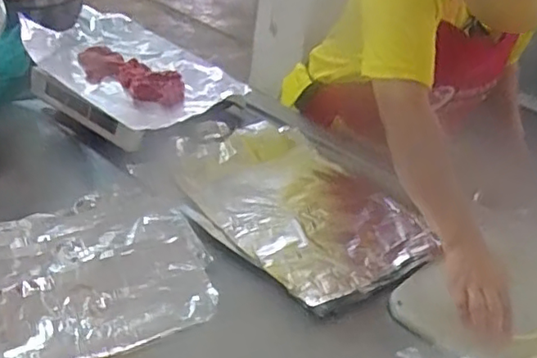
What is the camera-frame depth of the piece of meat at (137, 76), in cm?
115.8
